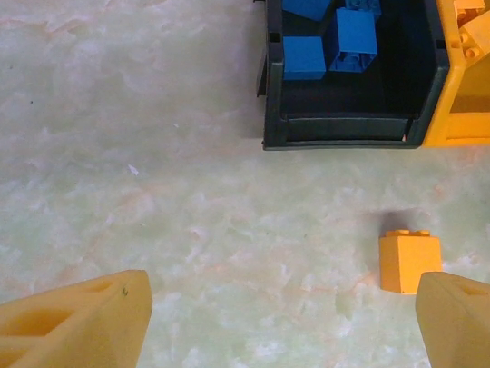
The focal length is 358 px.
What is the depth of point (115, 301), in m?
0.076
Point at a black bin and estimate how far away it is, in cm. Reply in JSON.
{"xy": [272, 74], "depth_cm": 21.7}
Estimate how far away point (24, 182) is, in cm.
24.6
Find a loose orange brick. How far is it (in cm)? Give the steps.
Position in the image: (409, 261)
Edge pixels: (410, 230), (410, 295)
Span in the image = 295 - 230 = 65 px
Physical span ≈ 4.3 cm
Distance = focal length · physical span / span in the image = 358 · 4.3 / 65 = 23.7 cm
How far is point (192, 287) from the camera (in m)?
0.246
